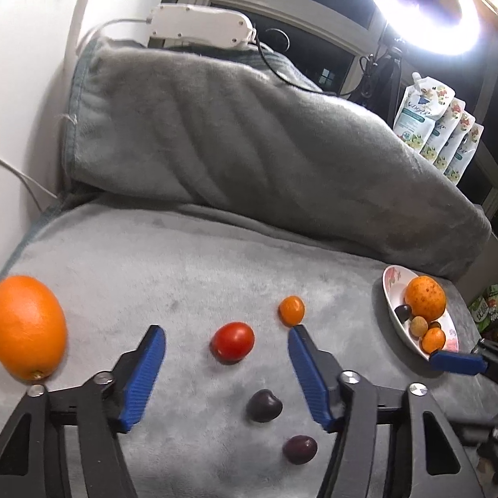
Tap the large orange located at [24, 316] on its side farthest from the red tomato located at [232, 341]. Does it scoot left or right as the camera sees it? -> right
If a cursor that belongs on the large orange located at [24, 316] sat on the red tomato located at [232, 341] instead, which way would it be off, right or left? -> right
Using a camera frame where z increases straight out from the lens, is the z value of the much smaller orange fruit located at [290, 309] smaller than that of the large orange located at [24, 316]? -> no
